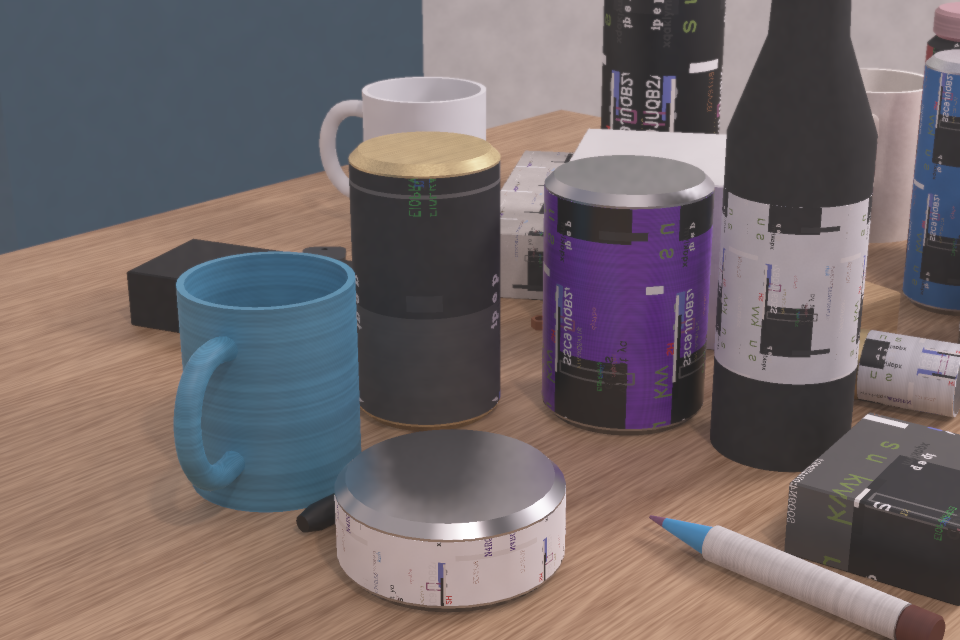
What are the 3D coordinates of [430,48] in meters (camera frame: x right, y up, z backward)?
(-0.122, 0.669, -3.721)

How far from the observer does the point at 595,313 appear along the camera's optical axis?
25.39 inches

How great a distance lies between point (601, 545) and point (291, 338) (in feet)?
0.47

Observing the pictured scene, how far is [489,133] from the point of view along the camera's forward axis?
1.19 metres

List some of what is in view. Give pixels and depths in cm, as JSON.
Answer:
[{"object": "battery", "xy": [908, 372], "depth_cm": 67.3}, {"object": "can", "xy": [626, 292], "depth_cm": 63.8}]

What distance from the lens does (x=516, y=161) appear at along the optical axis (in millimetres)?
1108

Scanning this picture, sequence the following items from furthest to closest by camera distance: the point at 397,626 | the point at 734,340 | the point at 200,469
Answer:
1. the point at 734,340
2. the point at 200,469
3. the point at 397,626

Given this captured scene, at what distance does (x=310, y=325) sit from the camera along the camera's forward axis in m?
0.58

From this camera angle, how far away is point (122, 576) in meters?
0.55

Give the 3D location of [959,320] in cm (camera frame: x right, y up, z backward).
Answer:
(25.3, 0.0, -79.8)

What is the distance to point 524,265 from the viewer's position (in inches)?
32.40

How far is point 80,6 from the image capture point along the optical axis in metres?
2.19

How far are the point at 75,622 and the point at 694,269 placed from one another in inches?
11.46

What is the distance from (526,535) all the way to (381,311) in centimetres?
16.0

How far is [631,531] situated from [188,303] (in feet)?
0.63

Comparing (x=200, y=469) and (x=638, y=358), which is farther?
(x=638, y=358)

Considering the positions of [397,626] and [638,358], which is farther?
[638,358]

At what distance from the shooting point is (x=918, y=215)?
2.622 feet
